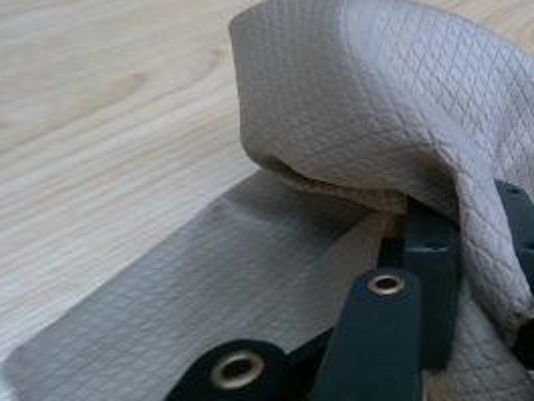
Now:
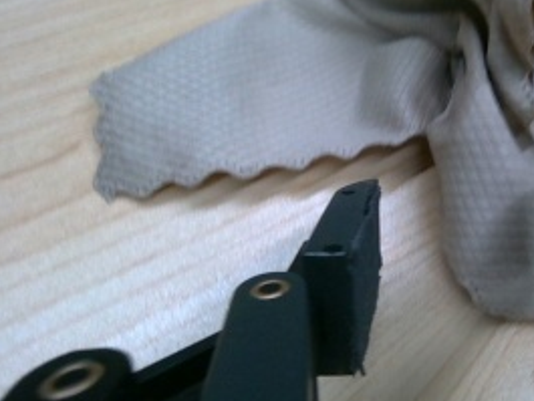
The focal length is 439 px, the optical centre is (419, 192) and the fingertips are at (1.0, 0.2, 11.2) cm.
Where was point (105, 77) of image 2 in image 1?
[22, 355]
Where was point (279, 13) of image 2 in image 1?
[232, 216]
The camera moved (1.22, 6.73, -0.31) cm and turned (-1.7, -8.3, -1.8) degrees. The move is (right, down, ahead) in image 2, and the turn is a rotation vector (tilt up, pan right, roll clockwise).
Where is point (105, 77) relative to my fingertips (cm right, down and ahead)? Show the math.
Match in image 1: (22, 355)
Lens distortion: small
With the camera's turn undone = (22, 355) rotated by (1.7, 8.3, 1.8) degrees = (124, 314)
Shift in y = 314 - 77 = 237 px
Pixels from centre = 314 - 192 = 122 px
Depth = (focal length × move down - pixels from centre × move ahead) / shift = (439 × 6.73 - 122 × (-0.31)) / 237 = (2954.47 - (-37.82)) / 237 = 2992.29 / 237 = 12.6 cm
Right of the camera = (x - centre x) × depth / focal length = (105 - 419) × 12.6 / 439 = -9.0 cm
Down from the camera = (y - centre y) × depth / focal length = (77 - 192) × 12.6 / 439 = -3.3 cm
From the fingertips = (right, down, depth) - fingertips = (-9.0, -3.3, 12.6) - (1.0, 0.2, 11.2) = (-10.0, -3.5, 1.4) cm
Between the fingers? no
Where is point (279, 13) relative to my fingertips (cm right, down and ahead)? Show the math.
Match in image 1: (232, 216)
Lens distortion: small
With the camera's turn undone = (232, 216) rotated by (1.7, 8.3, 1.8) degrees = (303, 197)
Shift in y = 197 - 13 = 184 px
Pixels from centre = 197 - 192 = 5 px
Depth = (focal length × move down - pixels from centre × move ahead) / shift = (439 × 6.73 - 5 × (-0.31)) / 184 = (2954.47 - (-1.55)) / 184 = 2956.02 / 184 = 16.1 cm
Right of the camera = (x - centre x) × depth / focal length = (279 - 419) × 16.1 / 439 = -5.1 cm
Down from the camera = (y - centre y) × depth / focal length = (13 - 192) × 16.1 / 439 = -6.6 cm
From the fingertips = (right, down, depth) - fingertips = (-5.1, -6.6, 16.1) - (1.0, 0.2, 11.2) = (-6.1, -6.8, 4.9) cm
Between the fingers? no
